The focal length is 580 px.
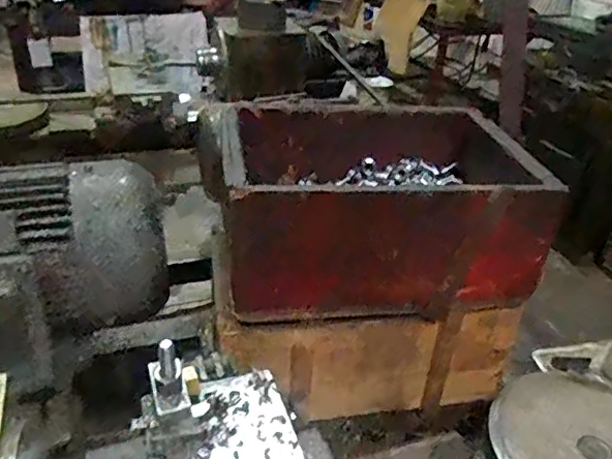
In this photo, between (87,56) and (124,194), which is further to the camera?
(87,56)

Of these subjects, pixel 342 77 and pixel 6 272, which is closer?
pixel 6 272

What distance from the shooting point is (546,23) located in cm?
251.5

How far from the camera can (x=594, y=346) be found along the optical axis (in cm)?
78.9

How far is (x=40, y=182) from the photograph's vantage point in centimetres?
60.7

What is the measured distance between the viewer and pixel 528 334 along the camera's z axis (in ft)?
2.922

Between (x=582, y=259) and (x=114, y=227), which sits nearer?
(x=114, y=227)

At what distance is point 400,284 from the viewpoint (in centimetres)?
61.9

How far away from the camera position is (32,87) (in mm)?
2632

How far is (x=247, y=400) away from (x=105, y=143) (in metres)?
0.895

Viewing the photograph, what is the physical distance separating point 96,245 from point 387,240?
0.300 meters

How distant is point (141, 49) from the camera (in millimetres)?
2687

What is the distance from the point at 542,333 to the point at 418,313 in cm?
36.2

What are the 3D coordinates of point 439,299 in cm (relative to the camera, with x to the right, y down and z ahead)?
(14.9, 7.8, 64.1)

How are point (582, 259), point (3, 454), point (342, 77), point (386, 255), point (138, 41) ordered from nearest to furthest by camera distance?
point (3, 454)
point (386, 255)
point (342, 77)
point (582, 259)
point (138, 41)

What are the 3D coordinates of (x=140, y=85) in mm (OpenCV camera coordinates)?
(-337, -293, 1171)

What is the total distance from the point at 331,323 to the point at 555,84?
192.0cm

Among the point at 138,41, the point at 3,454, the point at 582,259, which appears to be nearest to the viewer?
the point at 3,454

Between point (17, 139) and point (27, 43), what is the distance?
163.9 centimetres

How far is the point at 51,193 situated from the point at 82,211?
39mm

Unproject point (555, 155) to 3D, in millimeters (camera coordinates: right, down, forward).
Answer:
(982, -291, 2269)

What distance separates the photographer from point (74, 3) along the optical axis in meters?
2.568

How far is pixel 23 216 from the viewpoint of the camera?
0.586 m
